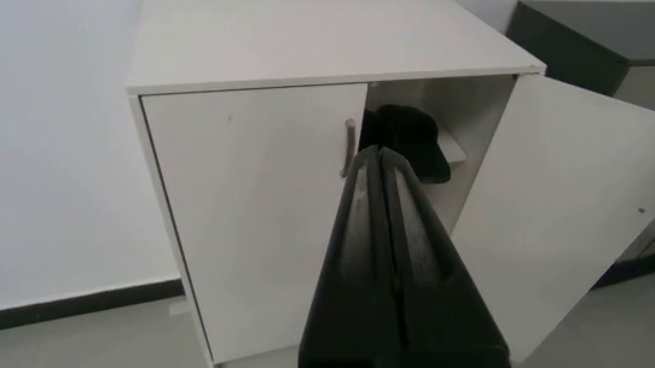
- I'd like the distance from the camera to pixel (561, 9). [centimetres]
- about 62.5 centimetres
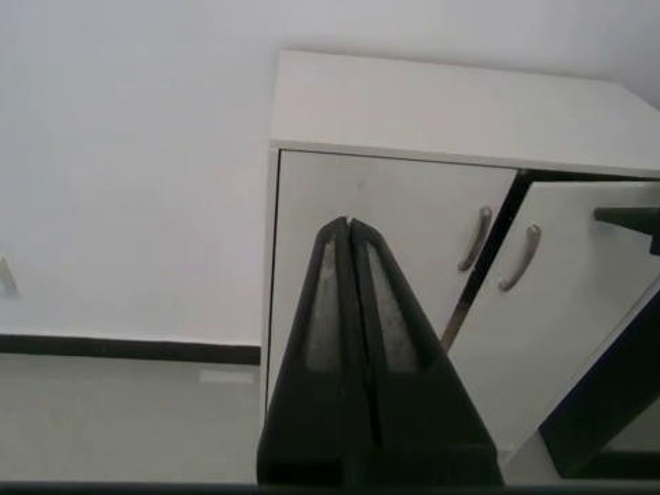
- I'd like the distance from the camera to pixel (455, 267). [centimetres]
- about 48.0 centimetres
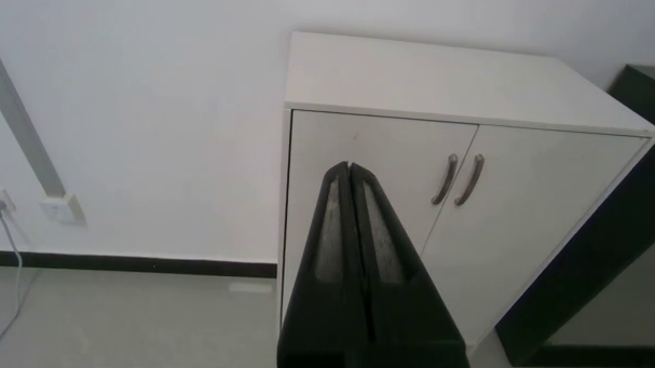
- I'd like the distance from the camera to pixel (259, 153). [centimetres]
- about 70.4 centimetres
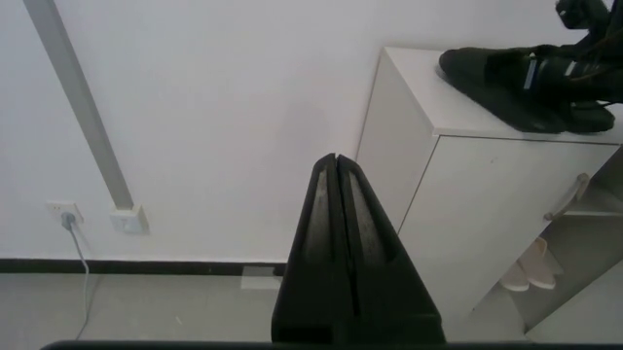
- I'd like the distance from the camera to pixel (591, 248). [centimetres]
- about 58.8 centimetres
